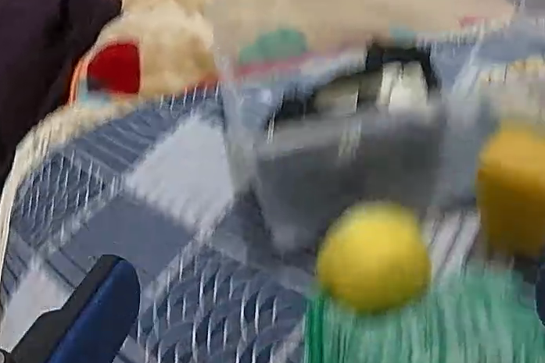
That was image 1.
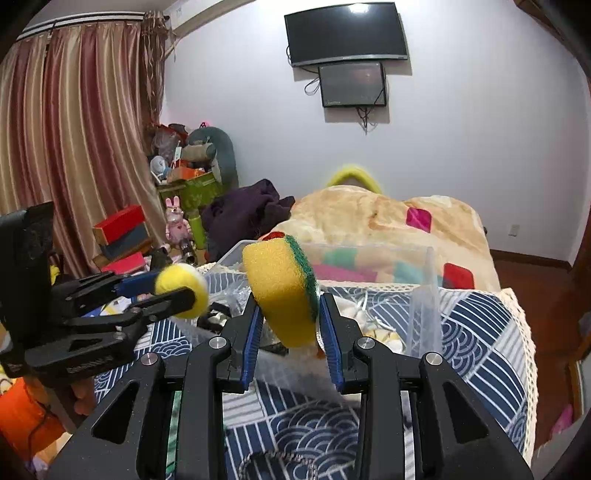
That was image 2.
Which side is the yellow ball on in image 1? right
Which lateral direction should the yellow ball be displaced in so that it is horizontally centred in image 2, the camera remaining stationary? right
